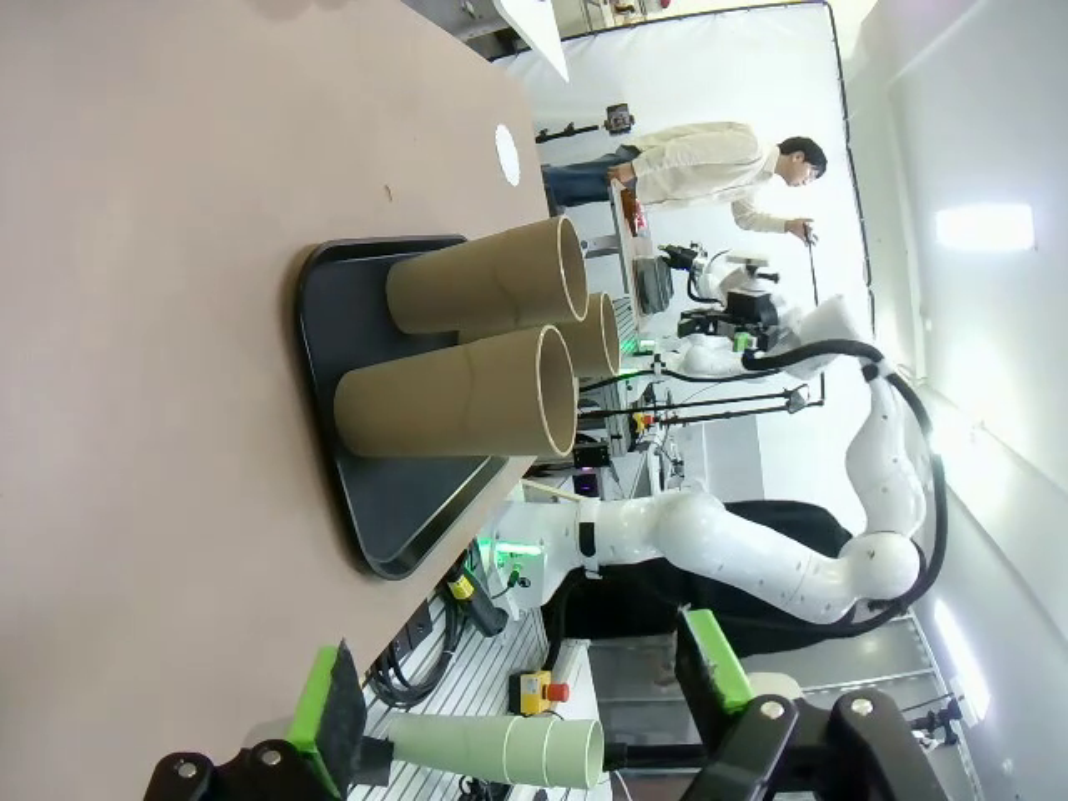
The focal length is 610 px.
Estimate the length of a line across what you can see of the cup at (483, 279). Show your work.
True size: about 16.8 cm
Endpoints: (388, 293), (583, 266)
Apparent size = sqrt((583 - 388)^2 + (293 - 266)^2) = 197 px
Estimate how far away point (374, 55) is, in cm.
49.4
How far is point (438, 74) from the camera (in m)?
0.63
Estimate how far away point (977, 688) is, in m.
2.94
